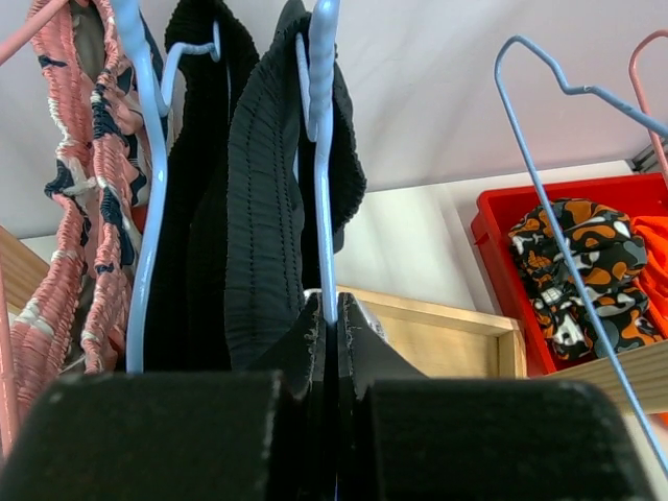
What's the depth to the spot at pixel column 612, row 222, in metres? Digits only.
0.448
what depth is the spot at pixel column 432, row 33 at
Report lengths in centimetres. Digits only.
42.1
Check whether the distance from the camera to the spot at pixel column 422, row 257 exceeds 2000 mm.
No.
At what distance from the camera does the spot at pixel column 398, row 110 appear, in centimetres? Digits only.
51.5
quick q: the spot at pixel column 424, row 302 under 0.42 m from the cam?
No.
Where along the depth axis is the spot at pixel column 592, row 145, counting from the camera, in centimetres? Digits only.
72.0
